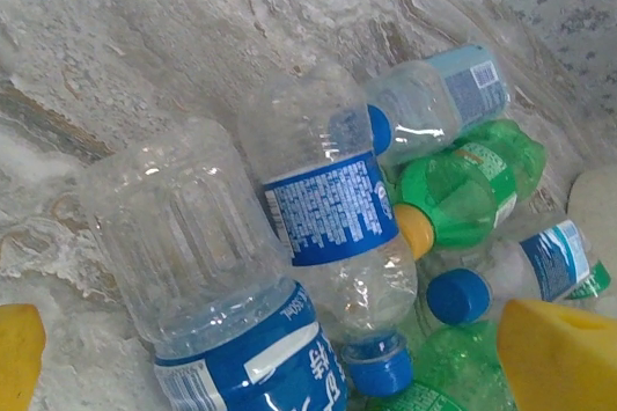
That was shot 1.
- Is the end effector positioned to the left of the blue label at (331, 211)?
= Yes.
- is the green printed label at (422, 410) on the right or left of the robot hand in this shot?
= right
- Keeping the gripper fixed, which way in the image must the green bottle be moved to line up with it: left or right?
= left
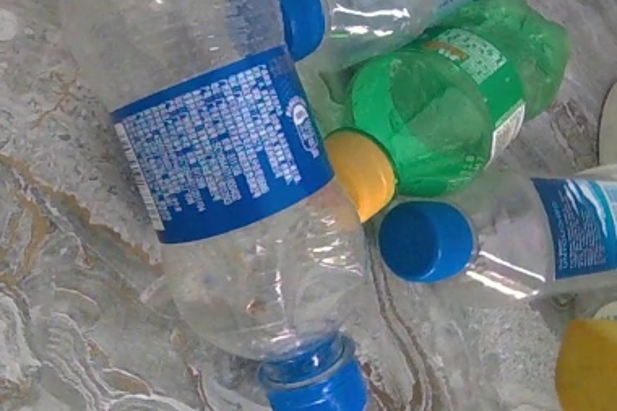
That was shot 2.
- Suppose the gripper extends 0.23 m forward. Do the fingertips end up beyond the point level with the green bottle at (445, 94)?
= Yes.
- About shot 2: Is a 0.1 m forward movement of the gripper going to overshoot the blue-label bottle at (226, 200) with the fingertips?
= Yes.
